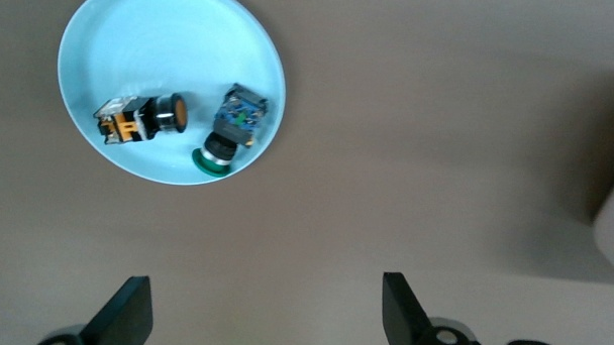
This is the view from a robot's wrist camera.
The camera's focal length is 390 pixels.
hand-frame displacement to the light blue plate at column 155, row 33:
106 millimeters to the left, then 131 millimeters up, then 174 millimeters forward
